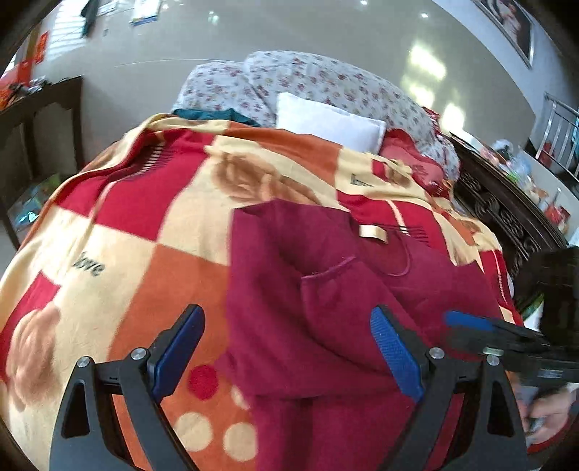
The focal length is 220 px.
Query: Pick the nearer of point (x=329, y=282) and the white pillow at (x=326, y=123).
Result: Looks like point (x=329, y=282).
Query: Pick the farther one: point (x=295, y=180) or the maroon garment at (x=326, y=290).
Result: Point (x=295, y=180) is further.
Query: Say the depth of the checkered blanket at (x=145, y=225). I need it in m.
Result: That's 0.218 metres.
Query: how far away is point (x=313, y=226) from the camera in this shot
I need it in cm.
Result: The depth is 25.7 centimetres.
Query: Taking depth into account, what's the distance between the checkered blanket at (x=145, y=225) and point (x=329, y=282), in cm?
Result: roughly 21.5 centimetres
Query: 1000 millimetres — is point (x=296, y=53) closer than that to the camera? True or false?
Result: True.
